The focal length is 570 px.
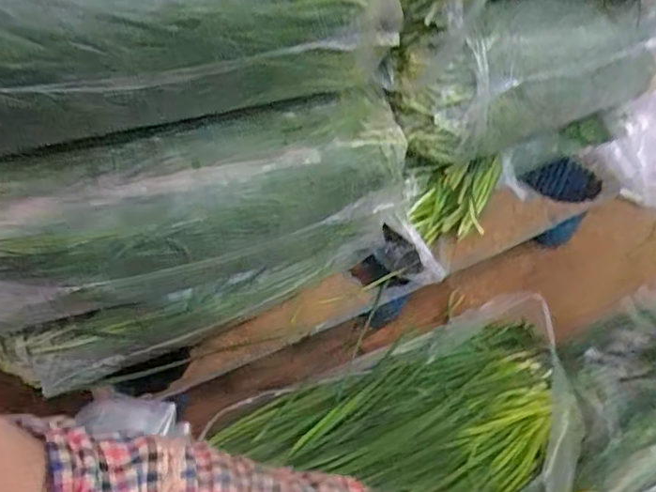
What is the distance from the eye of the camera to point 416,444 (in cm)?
78.9

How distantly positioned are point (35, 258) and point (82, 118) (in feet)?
0.498

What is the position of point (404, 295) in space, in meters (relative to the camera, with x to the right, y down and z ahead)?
(0.121, 0.079, 0.924)

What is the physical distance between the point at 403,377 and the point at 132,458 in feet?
1.993

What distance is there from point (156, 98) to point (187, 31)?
11.1 centimetres

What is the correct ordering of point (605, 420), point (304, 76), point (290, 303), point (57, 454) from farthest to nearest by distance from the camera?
1. point (290, 303)
2. point (605, 420)
3. point (304, 76)
4. point (57, 454)

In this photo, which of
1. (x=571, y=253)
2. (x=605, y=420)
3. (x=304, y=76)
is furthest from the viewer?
(x=571, y=253)

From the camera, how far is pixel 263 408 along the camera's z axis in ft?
2.791

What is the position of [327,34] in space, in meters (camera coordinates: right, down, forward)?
(-0.001, -0.229, 0.619)

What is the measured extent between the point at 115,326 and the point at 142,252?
16.3cm

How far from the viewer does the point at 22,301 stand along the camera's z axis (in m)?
0.594

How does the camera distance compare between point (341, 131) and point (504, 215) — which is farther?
point (504, 215)

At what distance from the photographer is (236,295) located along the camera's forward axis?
80.0 cm

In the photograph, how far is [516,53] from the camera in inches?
32.15

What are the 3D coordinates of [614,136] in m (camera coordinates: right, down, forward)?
(0.547, -0.209, 1.122)

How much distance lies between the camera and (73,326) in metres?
0.695

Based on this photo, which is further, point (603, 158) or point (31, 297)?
point (603, 158)

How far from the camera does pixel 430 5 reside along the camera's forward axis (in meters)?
0.704

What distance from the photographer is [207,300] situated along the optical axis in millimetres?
785

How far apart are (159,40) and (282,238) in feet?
0.895

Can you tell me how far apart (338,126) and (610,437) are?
0.506 meters

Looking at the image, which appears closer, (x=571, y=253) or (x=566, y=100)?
(x=566, y=100)

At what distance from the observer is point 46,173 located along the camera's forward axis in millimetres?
575
